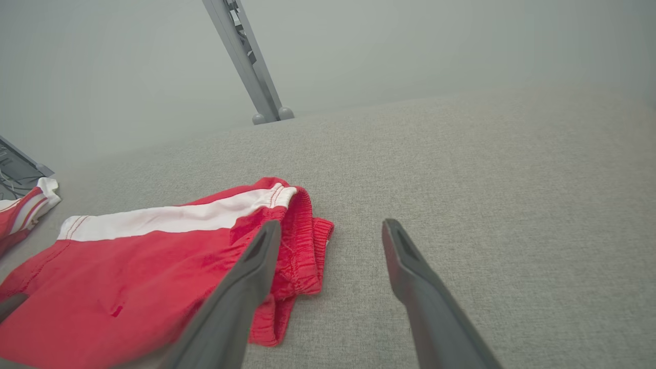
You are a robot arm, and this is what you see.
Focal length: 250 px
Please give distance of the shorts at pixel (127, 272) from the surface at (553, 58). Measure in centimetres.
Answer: Roughly 79.5 cm.
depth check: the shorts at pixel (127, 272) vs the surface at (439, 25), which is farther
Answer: Farther: the surface at (439, 25)
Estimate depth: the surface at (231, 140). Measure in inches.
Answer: Looks like 15.5 in.
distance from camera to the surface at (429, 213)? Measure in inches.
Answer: The depth is 8.2 in.
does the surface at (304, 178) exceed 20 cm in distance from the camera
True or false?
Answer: true
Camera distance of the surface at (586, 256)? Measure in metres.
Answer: It's roughly 0.159 m from the lens.
